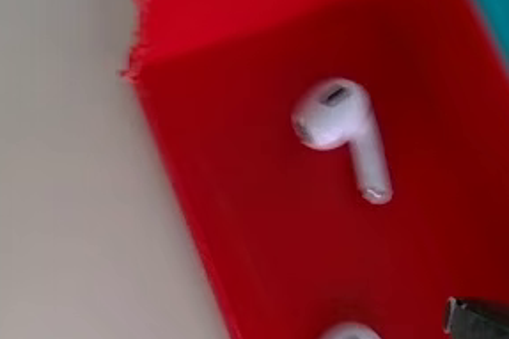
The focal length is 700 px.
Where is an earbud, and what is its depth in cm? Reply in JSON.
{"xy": [334, 118], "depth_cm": 24.6}
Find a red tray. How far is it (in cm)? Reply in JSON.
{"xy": [366, 2], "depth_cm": 27.0}
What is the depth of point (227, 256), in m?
0.24
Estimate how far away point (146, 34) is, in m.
0.25
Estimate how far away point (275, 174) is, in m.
0.25
